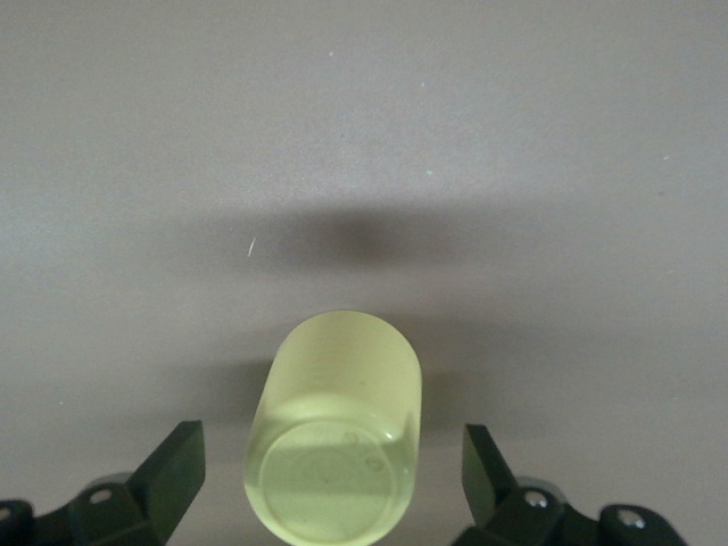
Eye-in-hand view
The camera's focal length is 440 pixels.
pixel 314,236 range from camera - 21 cm.
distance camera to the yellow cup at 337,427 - 13 cm.
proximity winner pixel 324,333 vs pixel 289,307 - Pixel 324,333.
